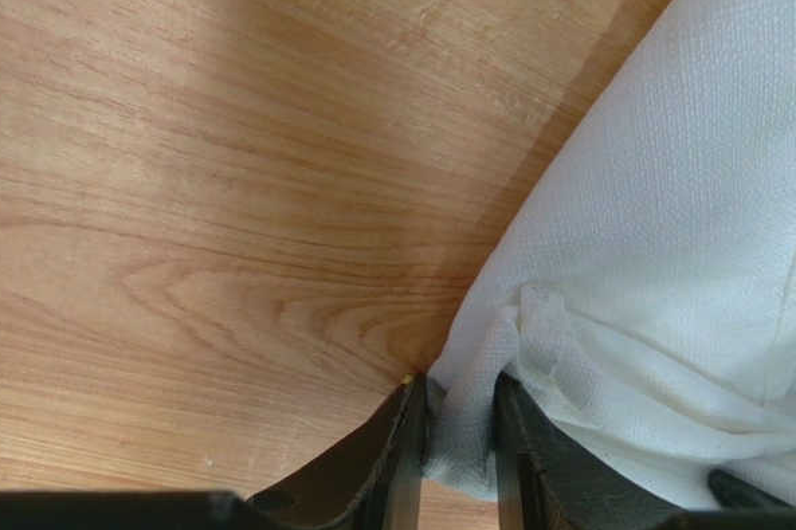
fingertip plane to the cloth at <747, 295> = 2 centimeters
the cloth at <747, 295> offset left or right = Right by 8 centimeters
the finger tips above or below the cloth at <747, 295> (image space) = Below
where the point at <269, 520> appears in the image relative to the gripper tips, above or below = Below
